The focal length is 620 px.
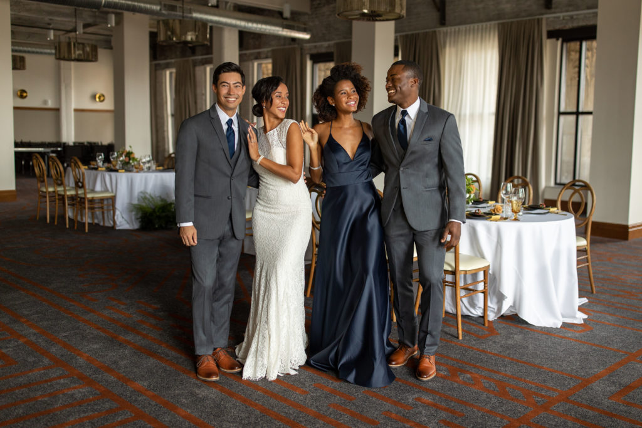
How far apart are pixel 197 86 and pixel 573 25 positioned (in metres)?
10.9

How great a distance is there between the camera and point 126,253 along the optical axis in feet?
23.9

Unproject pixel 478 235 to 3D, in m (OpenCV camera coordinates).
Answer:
(1.20, 0.17, 4.75)

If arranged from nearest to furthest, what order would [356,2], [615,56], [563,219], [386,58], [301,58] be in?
[563,219]
[356,2]
[615,56]
[386,58]
[301,58]

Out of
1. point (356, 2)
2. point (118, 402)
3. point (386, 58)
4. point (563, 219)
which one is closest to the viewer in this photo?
point (118, 402)

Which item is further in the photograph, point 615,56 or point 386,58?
point 386,58

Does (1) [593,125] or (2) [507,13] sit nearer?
(1) [593,125]

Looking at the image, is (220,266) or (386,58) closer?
(220,266)

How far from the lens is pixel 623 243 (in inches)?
323

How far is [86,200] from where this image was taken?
8734mm

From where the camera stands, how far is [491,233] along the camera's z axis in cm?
470

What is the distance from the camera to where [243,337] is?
4266 millimetres

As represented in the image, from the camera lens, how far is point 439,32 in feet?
39.7

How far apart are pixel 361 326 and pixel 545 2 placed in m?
9.03

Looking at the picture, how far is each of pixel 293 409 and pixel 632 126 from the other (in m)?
7.12

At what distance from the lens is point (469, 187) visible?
5.46 m

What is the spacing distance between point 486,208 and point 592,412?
257 cm

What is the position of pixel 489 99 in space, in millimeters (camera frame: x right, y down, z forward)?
(3172, -2142, 11625)

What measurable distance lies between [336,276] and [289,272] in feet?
0.96

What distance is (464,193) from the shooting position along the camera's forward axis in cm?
347

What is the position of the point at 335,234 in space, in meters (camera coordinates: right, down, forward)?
(0.08, 0.12, 3.66)

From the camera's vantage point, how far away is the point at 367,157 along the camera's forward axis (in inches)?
145

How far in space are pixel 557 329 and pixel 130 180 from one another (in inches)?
260
